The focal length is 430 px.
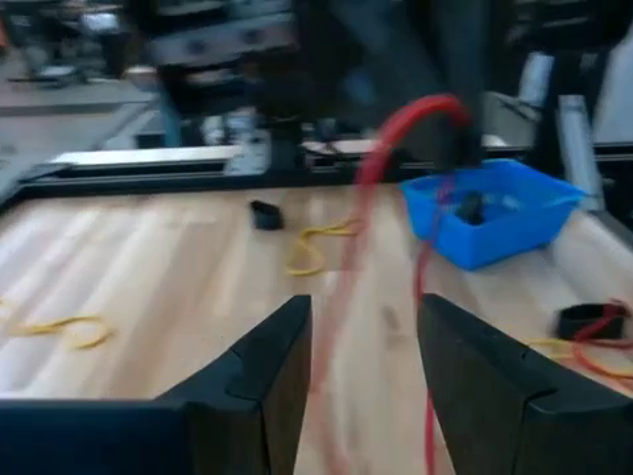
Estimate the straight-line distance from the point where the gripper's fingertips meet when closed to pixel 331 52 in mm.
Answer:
88

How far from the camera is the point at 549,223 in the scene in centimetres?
41.8

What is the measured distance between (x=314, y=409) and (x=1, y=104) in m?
5.268

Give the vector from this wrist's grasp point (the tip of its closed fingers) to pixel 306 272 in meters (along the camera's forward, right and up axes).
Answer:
(0.311, -0.023, -0.014)

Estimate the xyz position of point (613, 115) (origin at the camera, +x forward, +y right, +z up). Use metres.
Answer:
(2.513, 1.806, 0.741)

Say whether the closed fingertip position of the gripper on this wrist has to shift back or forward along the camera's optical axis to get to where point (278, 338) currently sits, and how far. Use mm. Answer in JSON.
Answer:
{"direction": "back", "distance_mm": 31}

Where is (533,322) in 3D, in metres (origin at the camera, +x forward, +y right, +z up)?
(0.345, 0.179, -0.070)

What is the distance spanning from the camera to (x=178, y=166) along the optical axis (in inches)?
25.17

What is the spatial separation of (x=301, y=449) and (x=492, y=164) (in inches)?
15.35

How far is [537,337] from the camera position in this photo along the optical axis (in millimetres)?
331

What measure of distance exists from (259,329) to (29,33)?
615.9 cm

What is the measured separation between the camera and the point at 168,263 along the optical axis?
44.8 cm

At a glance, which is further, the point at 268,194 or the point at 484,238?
the point at 268,194

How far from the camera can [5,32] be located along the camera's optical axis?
4.700 meters

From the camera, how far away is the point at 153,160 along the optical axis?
0.683 meters

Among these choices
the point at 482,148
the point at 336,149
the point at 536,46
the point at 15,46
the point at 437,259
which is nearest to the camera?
the point at 482,148

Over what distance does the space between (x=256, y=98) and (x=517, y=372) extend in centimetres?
14.7

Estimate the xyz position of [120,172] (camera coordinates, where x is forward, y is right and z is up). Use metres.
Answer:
(0.637, -0.288, 0.096)

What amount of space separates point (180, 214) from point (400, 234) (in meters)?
0.274

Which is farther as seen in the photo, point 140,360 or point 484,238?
point 484,238

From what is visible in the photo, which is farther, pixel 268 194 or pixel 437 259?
pixel 268 194

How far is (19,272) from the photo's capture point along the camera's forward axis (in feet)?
1.464

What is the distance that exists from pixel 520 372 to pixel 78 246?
0.516 meters

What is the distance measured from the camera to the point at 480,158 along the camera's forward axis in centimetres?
9.8

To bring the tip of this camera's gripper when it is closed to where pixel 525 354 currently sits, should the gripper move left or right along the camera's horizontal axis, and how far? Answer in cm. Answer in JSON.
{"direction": "right", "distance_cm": 2.1}

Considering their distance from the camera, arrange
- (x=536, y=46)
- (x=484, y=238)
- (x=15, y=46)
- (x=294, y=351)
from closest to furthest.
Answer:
1. (x=294, y=351)
2. (x=536, y=46)
3. (x=484, y=238)
4. (x=15, y=46)

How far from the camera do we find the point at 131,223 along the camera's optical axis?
20.72 inches
